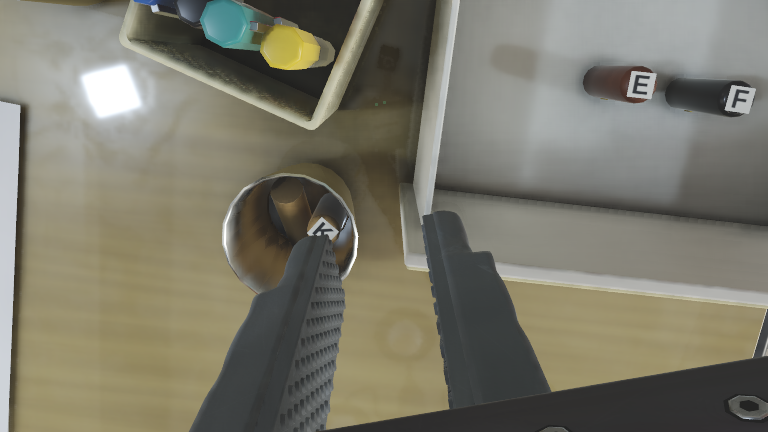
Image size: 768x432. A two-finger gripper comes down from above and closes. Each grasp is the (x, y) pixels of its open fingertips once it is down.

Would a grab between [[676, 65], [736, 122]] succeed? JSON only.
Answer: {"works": true}

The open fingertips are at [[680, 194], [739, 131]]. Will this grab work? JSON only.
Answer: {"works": false, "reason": "misses"}

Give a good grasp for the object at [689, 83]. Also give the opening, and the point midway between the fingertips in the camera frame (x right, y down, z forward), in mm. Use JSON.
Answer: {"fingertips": [[697, 133], [714, 56]], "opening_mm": 40, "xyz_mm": [170, -64, 314]}

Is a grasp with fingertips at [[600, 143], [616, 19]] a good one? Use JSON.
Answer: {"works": true}

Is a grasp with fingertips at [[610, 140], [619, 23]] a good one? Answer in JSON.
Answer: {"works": true}

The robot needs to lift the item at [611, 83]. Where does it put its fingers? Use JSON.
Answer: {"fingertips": [[609, 121], [622, 44]]}

